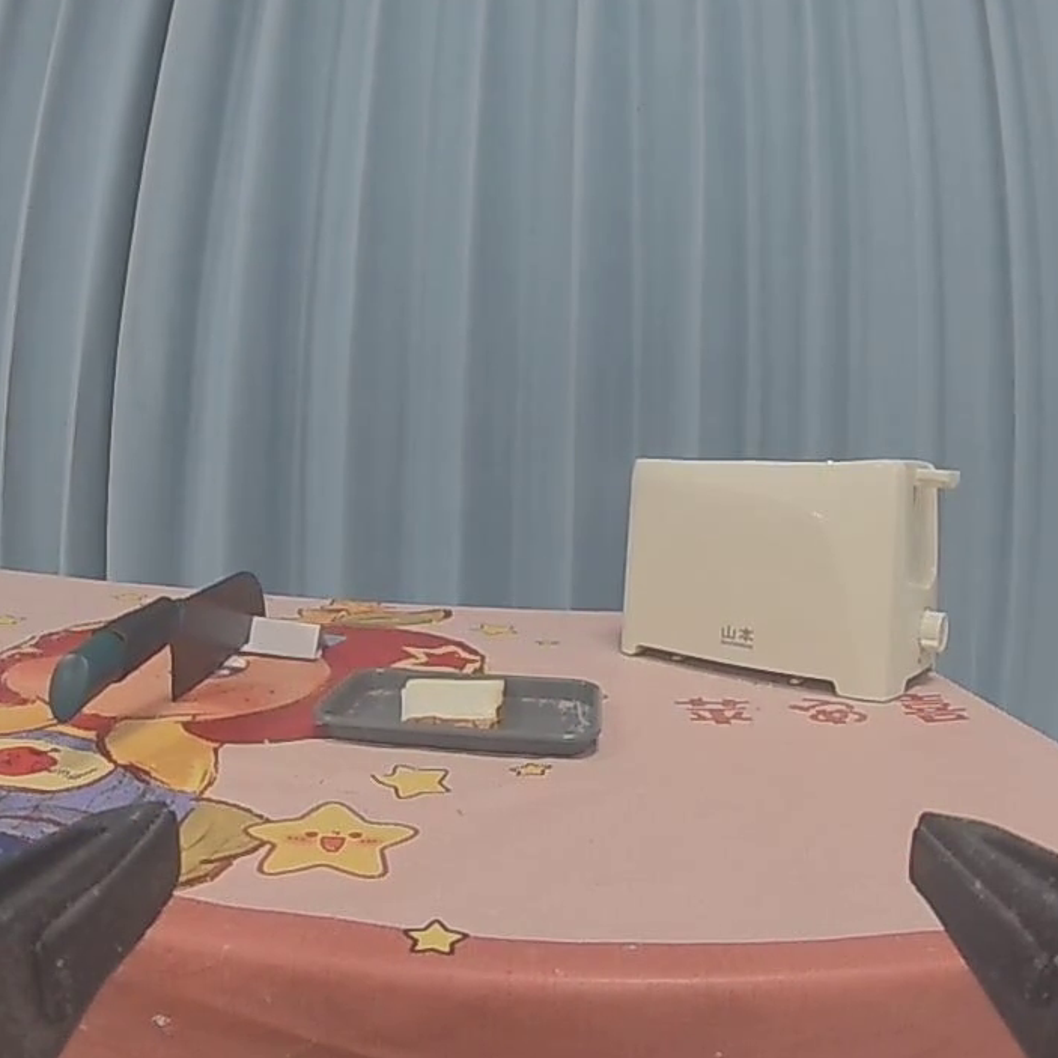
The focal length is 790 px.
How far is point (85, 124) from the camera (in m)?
1.333
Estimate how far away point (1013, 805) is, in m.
0.312
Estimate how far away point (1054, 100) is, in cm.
128.6
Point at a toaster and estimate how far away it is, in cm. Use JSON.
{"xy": [807, 571], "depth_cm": 51.5}
